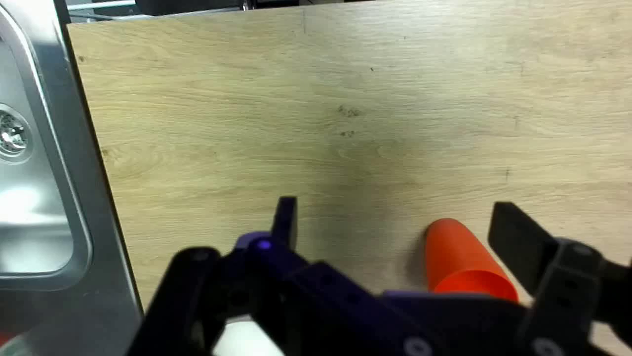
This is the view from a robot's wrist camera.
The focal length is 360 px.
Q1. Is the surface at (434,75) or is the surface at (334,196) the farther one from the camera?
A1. the surface at (334,196)

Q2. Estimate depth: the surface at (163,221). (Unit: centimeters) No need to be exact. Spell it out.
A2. fifty-one centimetres

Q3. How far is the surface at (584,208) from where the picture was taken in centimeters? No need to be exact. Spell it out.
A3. forty-four centimetres

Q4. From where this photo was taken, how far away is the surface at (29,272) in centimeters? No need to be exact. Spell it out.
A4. fifty-seven centimetres

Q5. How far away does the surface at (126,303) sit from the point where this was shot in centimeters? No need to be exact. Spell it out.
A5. fifty-seven centimetres

